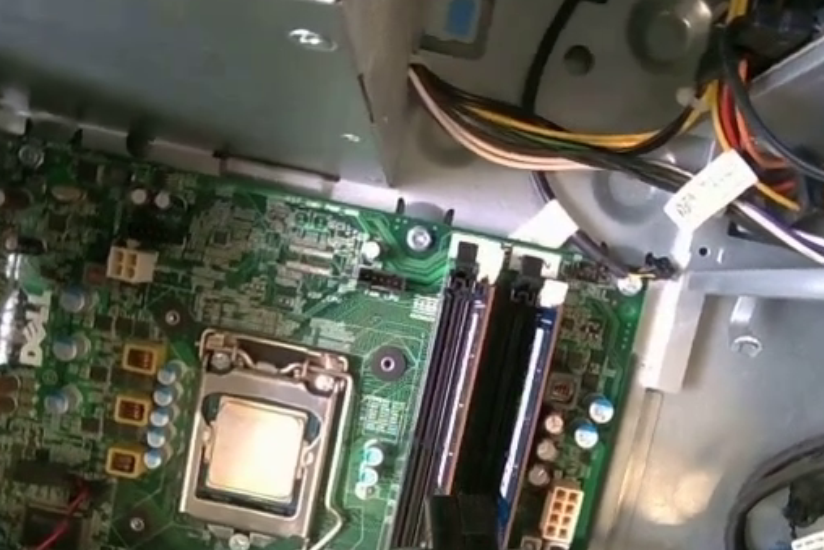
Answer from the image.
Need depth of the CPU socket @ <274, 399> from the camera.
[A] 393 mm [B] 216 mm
B
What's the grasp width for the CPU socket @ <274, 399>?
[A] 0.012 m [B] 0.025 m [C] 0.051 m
C
